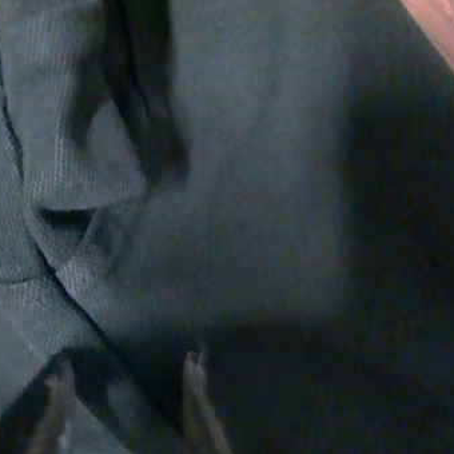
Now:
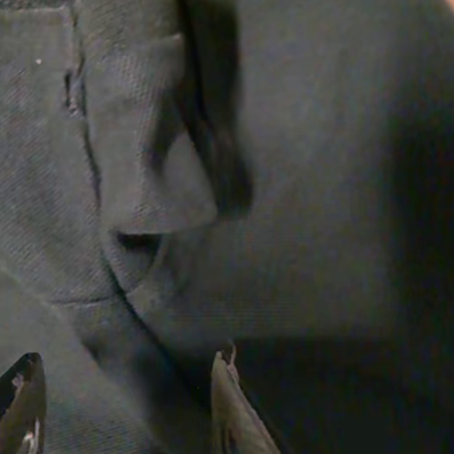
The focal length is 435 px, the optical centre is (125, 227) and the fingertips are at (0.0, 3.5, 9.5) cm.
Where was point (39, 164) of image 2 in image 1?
out of view
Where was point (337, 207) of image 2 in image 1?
[274, 176]
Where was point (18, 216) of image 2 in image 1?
out of view
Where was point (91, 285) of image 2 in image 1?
[17, 264]
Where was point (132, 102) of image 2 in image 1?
[48, 68]
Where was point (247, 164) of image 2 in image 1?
[182, 135]
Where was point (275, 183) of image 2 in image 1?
[211, 153]
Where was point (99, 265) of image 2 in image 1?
[25, 243]
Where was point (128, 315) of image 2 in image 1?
[59, 295]
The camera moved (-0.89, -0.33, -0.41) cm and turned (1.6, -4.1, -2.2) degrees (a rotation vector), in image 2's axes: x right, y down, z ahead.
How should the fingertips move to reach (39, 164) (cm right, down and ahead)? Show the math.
Same point in image 1: out of view, so can't triangulate
Depth by eye ≈ 11.1 cm
Right of the camera = (x − centre x) × depth ÷ focal length = (39 − 125) × 11.1 ÷ 435 = -2.2 cm
Down from the camera = (y − centre y) × depth ÷ focal length = (164 − 227) × 11.1 ÷ 435 = -1.6 cm
Offset = (right, down, depth) − fingertips = (-2.2, -1.6, 11.1) − (0.0, 3.5, 9.5) = (-2.2, -5.1, 1.6) cm
If I closed now, would that point be between the fingertips? no
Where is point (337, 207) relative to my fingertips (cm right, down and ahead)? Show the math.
Same point in image 1: (274, 176)
Lens distortion: small
With the camera's turn undone = (274, 176) rotated by (-1.6, 4.1, 2.2) degrees = (311, 194)
Disparity in x = 311 − 337 = -26 px
Pixels from centre = 311 − 125 = 186 px
Depth = (focal length × move right − pixels from centre × move ahead) ÷ disparity = (435 × (-0.89) − 186 × (-0.41)) ÷ (-26) = (-387.15 − (-76.26)) ÷ (-26) = -310.89 ÷ (-26) = 12.0 cm
Right of the camera = (x − centre x) × depth ÷ focal length = (337 − 125) × 12.0 ÷ 435 = 5.8 cm
Down from the camera = (y − centre y) × depth ÷ focal length = (207 − 227) × 12.0 ÷ 435 = -0.6 cm
Offset = (right, down, depth) − fingertips = (5.8, -0.6, 12.0) − (0.0, 3.5, 9.5) = (5.8, -4.1, 2.5) cm
If I closed now, would that point be between the fingertips? no
